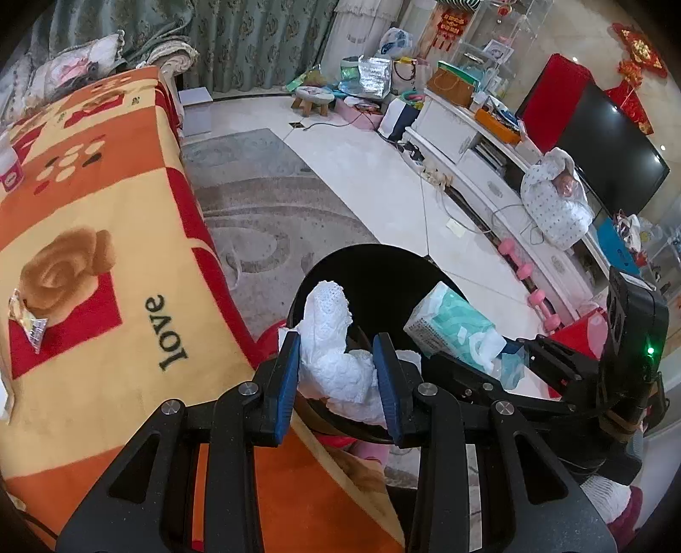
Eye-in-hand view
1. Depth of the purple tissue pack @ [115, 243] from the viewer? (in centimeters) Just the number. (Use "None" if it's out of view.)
None
